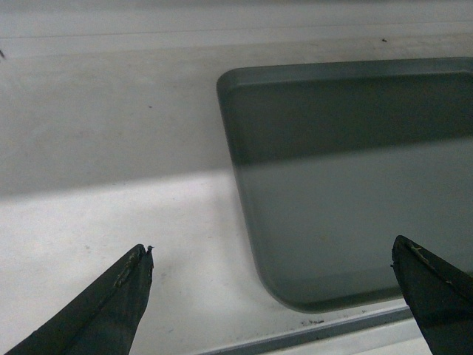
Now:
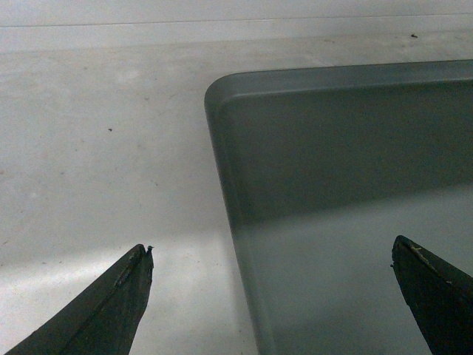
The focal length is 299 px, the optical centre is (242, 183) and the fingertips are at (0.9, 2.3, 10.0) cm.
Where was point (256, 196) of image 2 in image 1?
[251, 149]
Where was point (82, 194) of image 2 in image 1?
[134, 146]
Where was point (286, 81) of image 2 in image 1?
[277, 74]
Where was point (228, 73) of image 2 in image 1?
[233, 68]
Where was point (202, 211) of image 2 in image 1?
[214, 158]
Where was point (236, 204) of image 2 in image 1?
[237, 154]
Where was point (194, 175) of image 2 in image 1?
[209, 136]
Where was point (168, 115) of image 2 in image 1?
[190, 98]
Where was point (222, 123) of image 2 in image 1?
[229, 104]
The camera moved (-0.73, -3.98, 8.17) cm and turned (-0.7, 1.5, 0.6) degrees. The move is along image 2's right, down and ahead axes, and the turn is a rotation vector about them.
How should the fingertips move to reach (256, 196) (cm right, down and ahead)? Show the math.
Same point in image 1: (251, 149)
Lens distortion: small
Without the rotation = (251, 149) rotated by (0.7, -1.5, -0.6) degrees = (243, 145)
Disparity in y = 145 - 196 = -51 px
Pixels from centre = 145 - 183 = -38 px
Depth = (focal length × move down - pixels from centre × move ahead) / disparity = (299 × (-3.98) - (-38) × 8.17) / (-51) = (-1190.02 - (-310.46)) / (-51) = -879.56 / (-51) = 17.2 cm
Right of the camera = (x - centre x) × depth / focal length = (256 - 242) × 17.2 / 299 = 0.8 cm
Down from the camera = (y - centre y) × depth / focal length = (196 - 183) × 17.2 / 299 = 0.7 cm
Offset = (right, down, depth) - fingertips = (0.8, 0.7, 17.2) - (0.9, 2.3, 10.0) = (-0.1, -1.6, 7.2) cm
Between the fingers? no
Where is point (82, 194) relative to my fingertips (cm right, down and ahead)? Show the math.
Same point in image 1: (134, 146)
Lens distortion: small
Without the rotation = (134, 146) rotated by (0.7, -1.5, -0.6) degrees = (124, 143)
Disparity in y = 143 - 194 = -51 px
Pixels from centre = 143 - 183 = -40 px
Depth = (focal length × move down - pixels from centre × move ahead) / disparity = (299 × (-3.98) - (-40) × 8.17) / (-51) = (-1190.02 - (-326.8)) / (-51) = -863.22 / (-51) = 16.9 cm
Right of the camera = (x - centre x) × depth / focal length = (82 - 242) × 16.9 / 299 = -9.0 cm
Down from the camera = (y - centre y) × depth / focal length = (194 - 183) × 16.9 / 299 = 0.6 cm
Offset = (right, down, depth) - fingertips = (-9.0, 0.6, 16.9) - (0.9, 2.3, 10.0) = (-9.9, -1.7, 6.9) cm
Between the fingers? no
